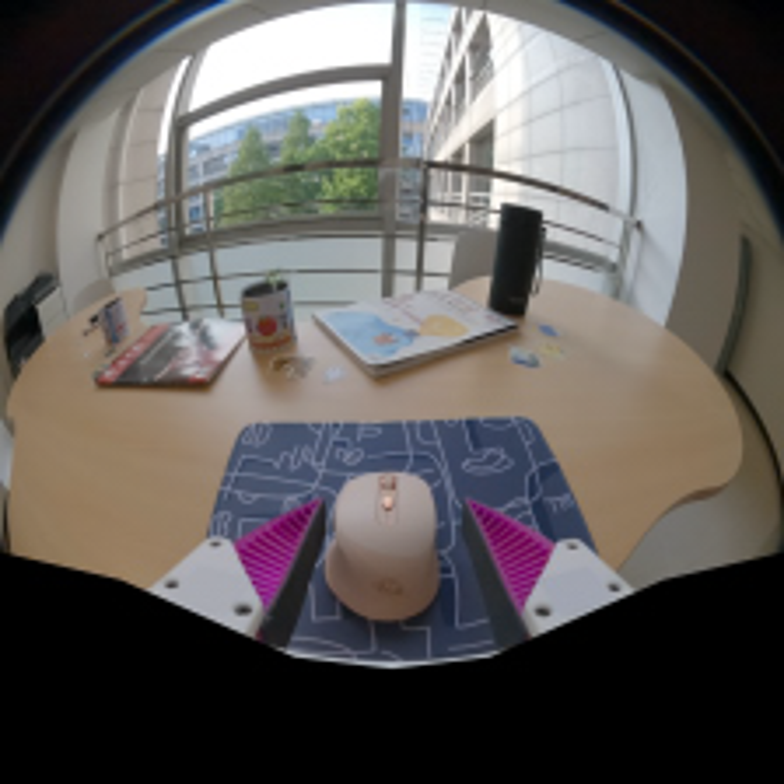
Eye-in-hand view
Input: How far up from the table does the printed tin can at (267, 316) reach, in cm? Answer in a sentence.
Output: The printed tin can at (267, 316) rises 8.3 centimetres from the table.
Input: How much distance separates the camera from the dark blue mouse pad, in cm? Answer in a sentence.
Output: The scene depth at the dark blue mouse pad is 25.4 centimetres.
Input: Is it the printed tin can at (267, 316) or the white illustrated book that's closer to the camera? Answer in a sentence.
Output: Of the two, the printed tin can at (267, 316) and the white illustrated book, the one nearest the camera is the printed tin can.
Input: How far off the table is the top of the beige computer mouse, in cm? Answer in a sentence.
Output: The top of the beige computer mouse is 5.4 centimetres above the table.
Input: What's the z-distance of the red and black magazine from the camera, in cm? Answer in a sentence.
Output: The red and black magazine sits 39.2 centimetres from the camera.
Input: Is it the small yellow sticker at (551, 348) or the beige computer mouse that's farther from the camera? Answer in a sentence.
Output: Checking the small yellow sticker at (551, 348) against the beige computer mouse, the farther from the camera turns out to be the small yellow sticker.
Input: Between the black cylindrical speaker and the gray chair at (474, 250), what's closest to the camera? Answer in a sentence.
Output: The nearer to the camera, of the black cylindrical speaker and the gray chair at (474, 250), is the black cylindrical speaker.
